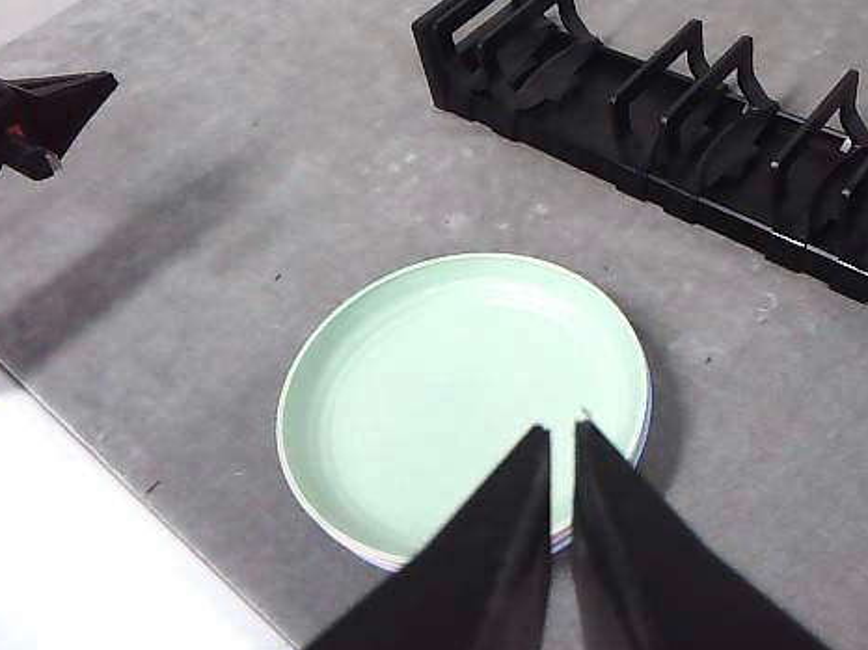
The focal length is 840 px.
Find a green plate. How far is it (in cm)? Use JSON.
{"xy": [418, 384], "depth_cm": 50.0}
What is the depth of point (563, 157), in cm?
62.0
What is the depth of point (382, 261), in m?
0.58
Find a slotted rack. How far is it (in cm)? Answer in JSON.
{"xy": [848, 211], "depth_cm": 47.7}
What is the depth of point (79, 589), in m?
0.45
